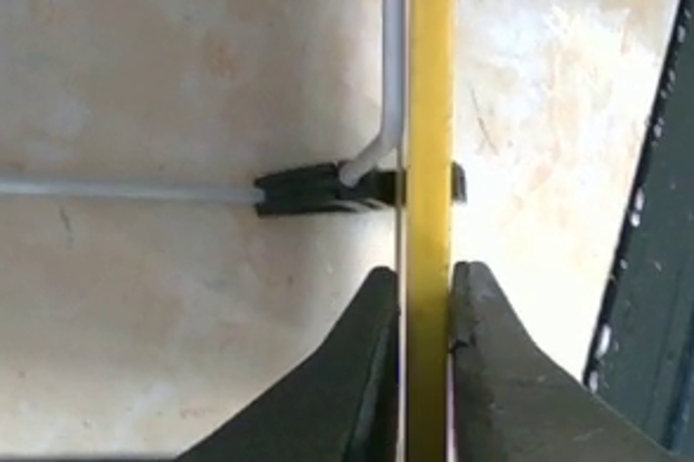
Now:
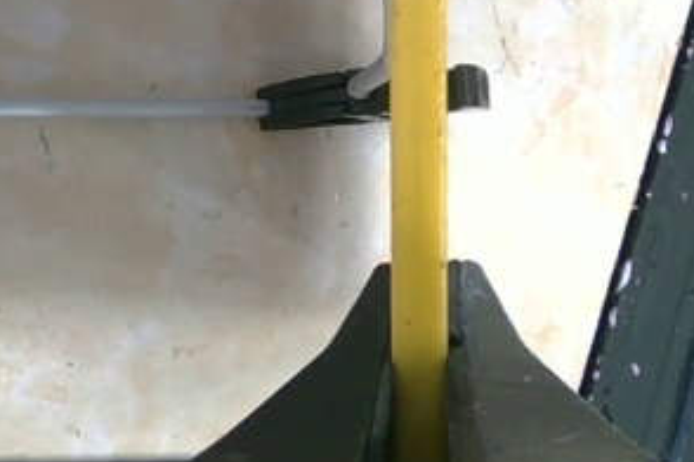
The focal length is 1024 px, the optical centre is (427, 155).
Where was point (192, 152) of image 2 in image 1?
[197, 227]
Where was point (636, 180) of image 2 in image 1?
[611, 251]
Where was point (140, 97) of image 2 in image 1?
[151, 178]
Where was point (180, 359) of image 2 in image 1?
[187, 420]
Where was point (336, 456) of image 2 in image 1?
on the gripper
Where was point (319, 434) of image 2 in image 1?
on the gripper
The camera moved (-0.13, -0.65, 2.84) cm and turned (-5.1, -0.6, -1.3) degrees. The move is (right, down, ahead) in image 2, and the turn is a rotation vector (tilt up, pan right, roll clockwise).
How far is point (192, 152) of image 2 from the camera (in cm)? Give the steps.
In image 1: (197, 227)
Lens distortion: small
With the camera's turn undone = (197, 227) rotated by (5.1, 0.6, 1.3) degrees = (208, 131)
Shift in y = 131 − 152 = -21 px
Pixels from centre = 131 − 155 = -24 px
Depth = (focal length × move down − pixels from centre × move ahead) ÷ shift = (1024 × (-0.65) − (-24) × 2.84) ÷ (-21) = (-665.6 − (-68.16)) ÷ (-21) = -597.44 ÷ (-21) = 28.4 cm
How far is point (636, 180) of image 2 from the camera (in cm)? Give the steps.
In image 1: (611, 251)
Lens distortion: small
With the camera's turn undone = (611, 251) rotated by (5.1, 0.6, 1.3) degrees = (620, 164)
Shift in x = 620 − 636 = -16 px
Pixels from centre = 620 − 427 = 193 px
Depth = (focal length × move right − pixels from centre × move ahead) ÷ shift = (1024 × (-0.13) − 193 × 2.84) ÷ (-16) = (-133.12 − 548.12) ÷ (-16) = -681.24 ÷ (-16) = 42.6 cm
